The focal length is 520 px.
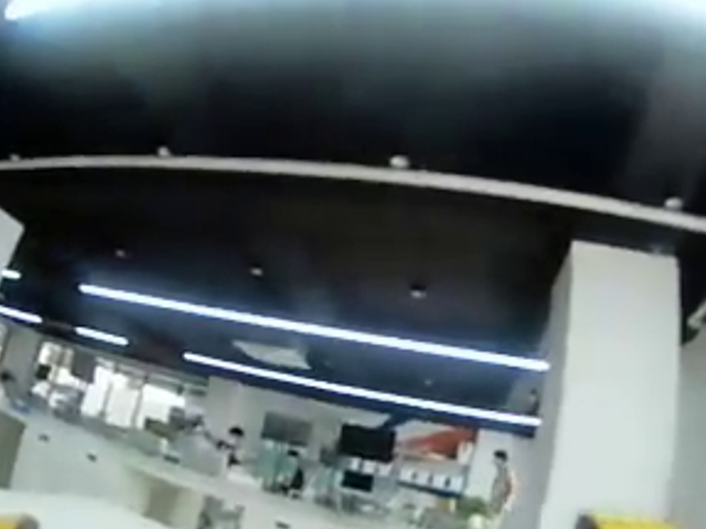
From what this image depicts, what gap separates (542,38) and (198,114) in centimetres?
197.6

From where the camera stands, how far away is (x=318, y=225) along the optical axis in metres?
3.648

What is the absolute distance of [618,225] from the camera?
2.775 m

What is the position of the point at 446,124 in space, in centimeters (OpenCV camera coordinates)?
(48.1, -71.4, 253.5)

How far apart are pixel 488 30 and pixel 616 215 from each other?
4.565ft

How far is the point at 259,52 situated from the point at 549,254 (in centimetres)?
215.1

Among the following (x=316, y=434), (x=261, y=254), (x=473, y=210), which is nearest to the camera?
(x=473, y=210)

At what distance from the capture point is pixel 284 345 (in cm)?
507.2

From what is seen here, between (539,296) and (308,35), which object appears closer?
(308,35)

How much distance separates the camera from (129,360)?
4765 millimetres

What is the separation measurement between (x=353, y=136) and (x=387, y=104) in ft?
1.118

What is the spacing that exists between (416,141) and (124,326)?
3.658m

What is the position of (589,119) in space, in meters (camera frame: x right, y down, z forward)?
(1.133, -0.699, 2.217)

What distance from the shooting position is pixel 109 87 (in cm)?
282.0

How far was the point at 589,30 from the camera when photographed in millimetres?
1814

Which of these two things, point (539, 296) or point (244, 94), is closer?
point (244, 94)

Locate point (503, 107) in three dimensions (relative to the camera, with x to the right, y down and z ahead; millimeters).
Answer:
(727, -757, 2330)

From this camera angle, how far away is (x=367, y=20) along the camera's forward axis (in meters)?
2.111

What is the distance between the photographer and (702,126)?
197.0cm

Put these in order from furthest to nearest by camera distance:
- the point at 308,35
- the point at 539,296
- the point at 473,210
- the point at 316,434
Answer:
the point at 316,434 → the point at 539,296 → the point at 473,210 → the point at 308,35

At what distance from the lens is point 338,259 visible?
393.9 centimetres

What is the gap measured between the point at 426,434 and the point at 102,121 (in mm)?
3988

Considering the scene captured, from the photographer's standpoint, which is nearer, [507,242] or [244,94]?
[244,94]
